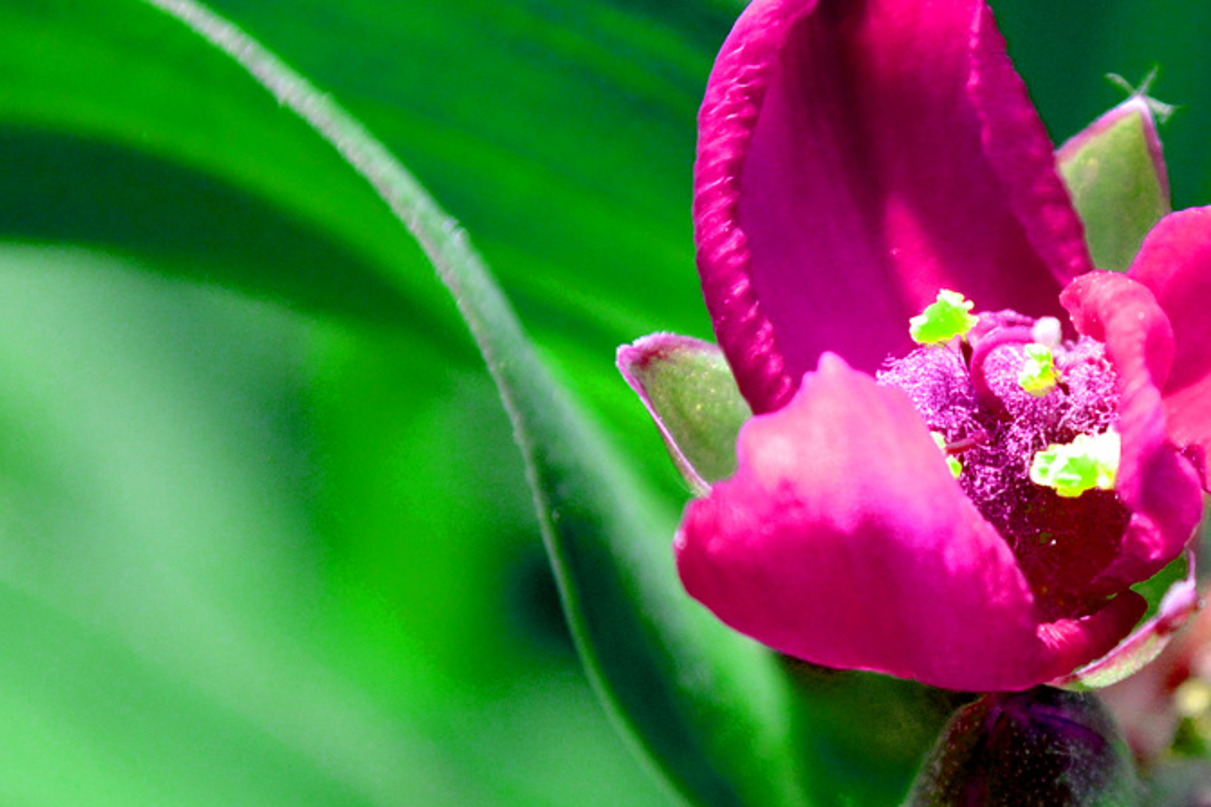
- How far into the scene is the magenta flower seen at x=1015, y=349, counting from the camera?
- around 9.6 cm
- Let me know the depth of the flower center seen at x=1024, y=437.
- around 9.6 cm
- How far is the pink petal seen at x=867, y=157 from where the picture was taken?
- around 9.6 cm
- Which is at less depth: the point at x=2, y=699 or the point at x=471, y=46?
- the point at x=471, y=46
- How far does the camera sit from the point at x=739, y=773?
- around 10.2 cm
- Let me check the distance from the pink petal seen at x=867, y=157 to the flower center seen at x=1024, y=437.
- around 1.0 cm
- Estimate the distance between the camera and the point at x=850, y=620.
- around 8.5 cm
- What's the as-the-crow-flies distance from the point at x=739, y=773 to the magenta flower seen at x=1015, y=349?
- around 1.7 cm
